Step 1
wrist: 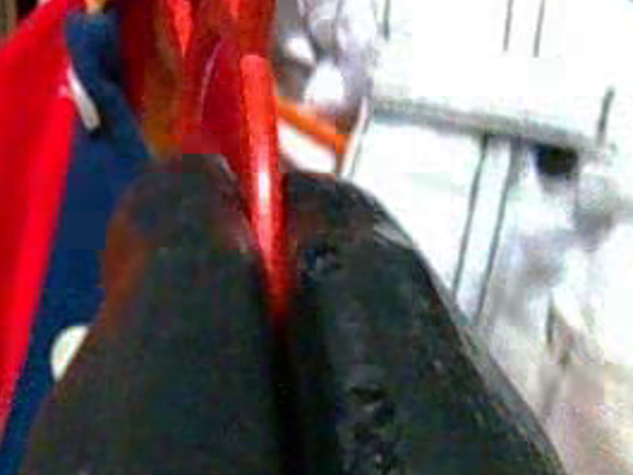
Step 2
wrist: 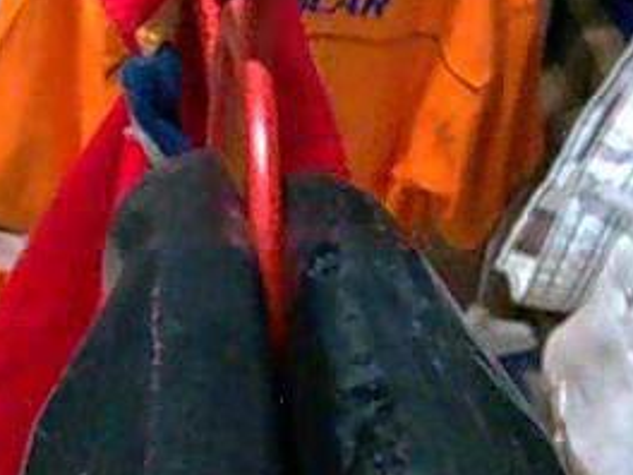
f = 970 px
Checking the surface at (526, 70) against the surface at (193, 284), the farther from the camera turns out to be the surface at (526, 70).
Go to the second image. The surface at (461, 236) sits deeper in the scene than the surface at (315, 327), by 765 mm.
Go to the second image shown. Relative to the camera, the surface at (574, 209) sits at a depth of 657 mm.
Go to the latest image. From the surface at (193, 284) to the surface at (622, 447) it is 537 mm.
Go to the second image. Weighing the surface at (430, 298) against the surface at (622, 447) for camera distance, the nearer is the surface at (430, 298).
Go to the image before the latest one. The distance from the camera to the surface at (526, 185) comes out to 173 mm.
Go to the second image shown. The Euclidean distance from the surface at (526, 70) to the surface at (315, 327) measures 746 mm.
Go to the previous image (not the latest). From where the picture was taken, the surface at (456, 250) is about 173 mm away.
